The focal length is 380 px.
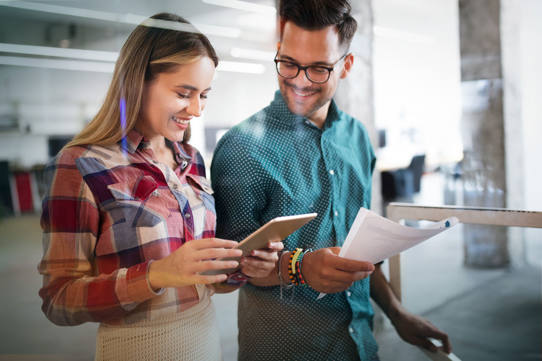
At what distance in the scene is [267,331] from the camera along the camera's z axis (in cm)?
110

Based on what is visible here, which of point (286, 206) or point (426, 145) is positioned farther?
point (426, 145)

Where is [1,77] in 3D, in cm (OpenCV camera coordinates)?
(-53, -20, 75)

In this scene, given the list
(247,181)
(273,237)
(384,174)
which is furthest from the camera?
(384,174)

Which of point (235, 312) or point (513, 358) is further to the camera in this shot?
point (513, 358)

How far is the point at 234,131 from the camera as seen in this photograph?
106 cm

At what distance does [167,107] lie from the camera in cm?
78

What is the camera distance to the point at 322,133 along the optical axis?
3.91ft

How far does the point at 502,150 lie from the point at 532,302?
109 centimetres

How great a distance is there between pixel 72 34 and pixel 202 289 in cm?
60

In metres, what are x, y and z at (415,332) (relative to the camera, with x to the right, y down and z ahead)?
(0.48, 0.50, 1.27)

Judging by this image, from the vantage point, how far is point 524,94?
2646mm

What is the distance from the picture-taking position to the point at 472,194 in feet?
8.93

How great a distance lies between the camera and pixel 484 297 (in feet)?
8.24

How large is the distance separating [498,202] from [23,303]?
285 cm

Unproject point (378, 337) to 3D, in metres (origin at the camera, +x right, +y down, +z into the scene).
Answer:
(0.44, 0.65, 1.58)

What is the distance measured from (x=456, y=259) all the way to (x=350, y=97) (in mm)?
1797

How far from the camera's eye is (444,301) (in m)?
2.51

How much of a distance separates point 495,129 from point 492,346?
1.54 metres

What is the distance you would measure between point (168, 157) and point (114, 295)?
0.32 metres

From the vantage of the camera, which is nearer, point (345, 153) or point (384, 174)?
point (345, 153)

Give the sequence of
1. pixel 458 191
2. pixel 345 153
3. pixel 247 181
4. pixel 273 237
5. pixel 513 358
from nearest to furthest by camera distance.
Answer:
pixel 273 237 → pixel 247 181 → pixel 345 153 → pixel 513 358 → pixel 458 191

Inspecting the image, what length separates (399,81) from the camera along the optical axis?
3357 millimetres
